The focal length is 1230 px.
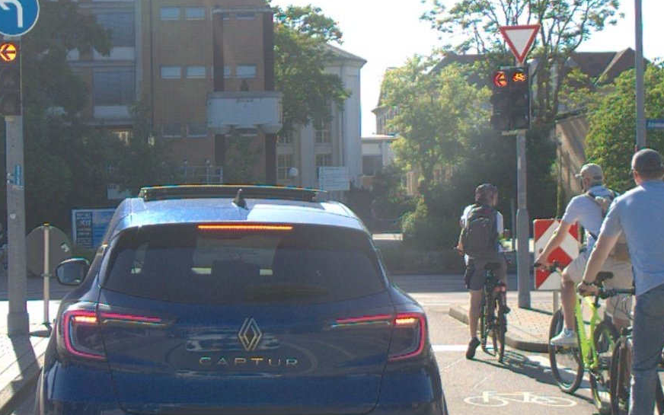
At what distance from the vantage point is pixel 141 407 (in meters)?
4.76

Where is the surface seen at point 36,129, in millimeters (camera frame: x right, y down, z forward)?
(-12625, -3212, 51847)

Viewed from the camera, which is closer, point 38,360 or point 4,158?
point 38,360

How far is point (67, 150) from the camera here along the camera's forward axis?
6023 cm

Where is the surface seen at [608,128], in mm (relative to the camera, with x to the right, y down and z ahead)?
(10249, -2814, 46683)

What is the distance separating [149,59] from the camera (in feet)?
258

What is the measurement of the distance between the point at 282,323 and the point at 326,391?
0.31 meters

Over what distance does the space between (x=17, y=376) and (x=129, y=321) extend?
5.69m

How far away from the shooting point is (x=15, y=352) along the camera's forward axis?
11.8 meters

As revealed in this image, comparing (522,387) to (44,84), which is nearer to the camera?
(522,387)

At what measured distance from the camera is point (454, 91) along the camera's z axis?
3146 inches

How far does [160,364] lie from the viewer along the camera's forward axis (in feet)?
15.8

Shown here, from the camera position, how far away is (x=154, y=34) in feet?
258

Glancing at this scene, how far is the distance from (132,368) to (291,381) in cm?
63

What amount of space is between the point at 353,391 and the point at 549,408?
5.04m

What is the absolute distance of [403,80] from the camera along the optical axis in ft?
263

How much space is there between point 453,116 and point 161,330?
72.2 m

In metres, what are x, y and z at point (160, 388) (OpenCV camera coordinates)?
(-0.67, 0.67, 4.77)

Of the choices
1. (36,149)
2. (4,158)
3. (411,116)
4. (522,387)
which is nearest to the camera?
(522,387)

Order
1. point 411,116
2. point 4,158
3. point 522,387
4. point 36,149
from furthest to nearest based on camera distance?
1. point 411,116
2. point 4,158
3. point 36,149
4. point 522,387

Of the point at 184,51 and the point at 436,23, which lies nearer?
the point at 436,23

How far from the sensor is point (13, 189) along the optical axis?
2039 inches

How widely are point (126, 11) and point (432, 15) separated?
21.3m
